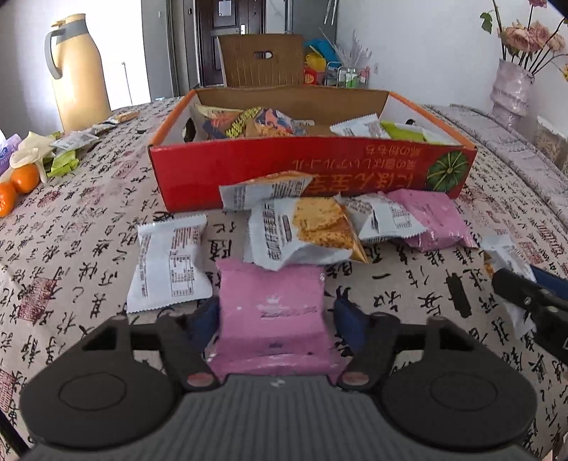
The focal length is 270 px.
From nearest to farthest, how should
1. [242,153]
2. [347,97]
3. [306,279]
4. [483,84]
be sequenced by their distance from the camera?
[306,279] → [242,153] → [347,97] → [483,84]

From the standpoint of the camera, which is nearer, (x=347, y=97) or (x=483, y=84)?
(x=347, y=97)

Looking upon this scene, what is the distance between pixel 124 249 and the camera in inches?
7.92

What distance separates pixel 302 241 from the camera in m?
0.158

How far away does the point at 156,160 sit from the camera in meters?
0.192

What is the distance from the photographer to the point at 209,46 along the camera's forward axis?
3.547 metres

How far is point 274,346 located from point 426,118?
0.345 meters

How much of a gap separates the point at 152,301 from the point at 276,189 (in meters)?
0.116

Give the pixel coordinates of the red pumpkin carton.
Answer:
[312,170]

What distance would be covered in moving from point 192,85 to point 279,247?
4458mm

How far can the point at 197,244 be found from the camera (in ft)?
0.614

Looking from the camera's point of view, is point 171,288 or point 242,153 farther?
point 242,153

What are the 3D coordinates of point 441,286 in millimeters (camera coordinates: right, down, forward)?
(126, 38, 177)

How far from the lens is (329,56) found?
6.942 ft

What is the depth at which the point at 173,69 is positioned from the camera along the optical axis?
9.059 feet

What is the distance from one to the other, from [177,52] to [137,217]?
12.779 feet

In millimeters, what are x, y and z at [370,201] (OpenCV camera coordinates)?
(70, -28, 195)

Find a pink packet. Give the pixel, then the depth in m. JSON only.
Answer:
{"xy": [273, 312], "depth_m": 0.133}

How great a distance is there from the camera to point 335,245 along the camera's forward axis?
161mm
